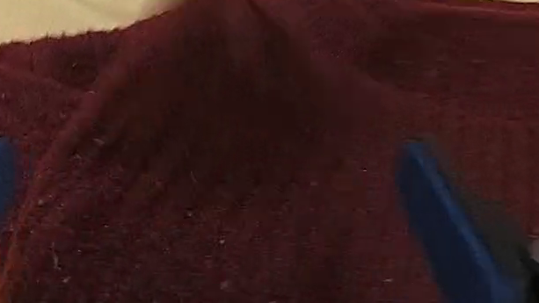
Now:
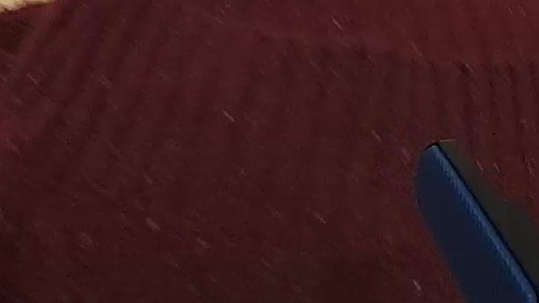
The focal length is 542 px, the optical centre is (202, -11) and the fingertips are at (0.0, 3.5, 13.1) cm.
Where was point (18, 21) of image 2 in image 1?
[79, 52]
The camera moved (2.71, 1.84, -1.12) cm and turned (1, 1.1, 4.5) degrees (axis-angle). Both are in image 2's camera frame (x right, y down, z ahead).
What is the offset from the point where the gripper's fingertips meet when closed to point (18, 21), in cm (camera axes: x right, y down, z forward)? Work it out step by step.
Same point in image 1: (79, 52)
Lens distortion: too large to triangulate
Depth by eye ≈ 21.3 cm
Right of the camera ≈ -7.6 cm
Down from the camera ≈ 1.3 cm
From the fingertips = (right, down, depth) - fingertips = (-7.6, 1.3, 21.3) - (0.0, 3.5, 13.1) = (-7.6, -2.2, 8.2) cm
Would closing now pinch that exact spot? no
